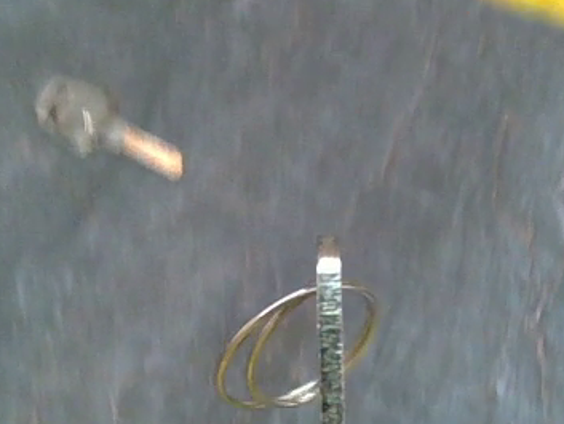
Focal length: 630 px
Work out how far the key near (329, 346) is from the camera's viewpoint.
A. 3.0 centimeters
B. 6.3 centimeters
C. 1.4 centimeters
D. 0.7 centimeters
B
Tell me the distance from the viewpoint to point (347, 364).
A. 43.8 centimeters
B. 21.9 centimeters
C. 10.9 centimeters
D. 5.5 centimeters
B
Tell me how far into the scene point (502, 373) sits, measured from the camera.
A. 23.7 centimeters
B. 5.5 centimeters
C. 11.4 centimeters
A
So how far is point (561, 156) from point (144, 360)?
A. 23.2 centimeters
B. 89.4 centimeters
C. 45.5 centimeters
A
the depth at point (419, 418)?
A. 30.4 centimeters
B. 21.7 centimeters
B
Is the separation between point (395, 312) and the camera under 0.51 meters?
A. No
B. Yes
B
